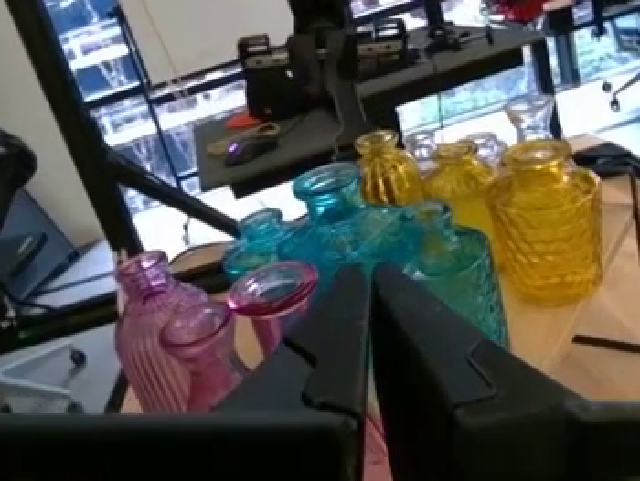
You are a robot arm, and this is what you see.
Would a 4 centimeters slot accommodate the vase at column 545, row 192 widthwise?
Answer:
no
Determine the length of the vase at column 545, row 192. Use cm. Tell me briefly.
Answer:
Maybe 10.9 centimeters.
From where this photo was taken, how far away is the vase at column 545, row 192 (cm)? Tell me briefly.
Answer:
38.2 centimeters.
